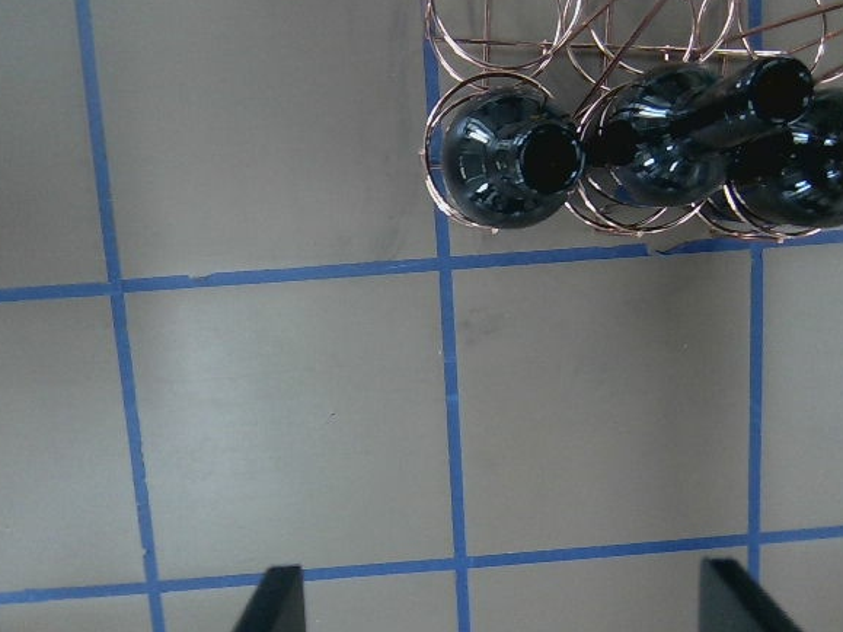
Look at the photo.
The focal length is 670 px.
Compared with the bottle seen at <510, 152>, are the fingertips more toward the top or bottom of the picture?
bottom
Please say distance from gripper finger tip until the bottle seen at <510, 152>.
16.8 cm
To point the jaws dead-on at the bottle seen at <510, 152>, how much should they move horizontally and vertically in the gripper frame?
right 1.3 cm; up 11.9 cm
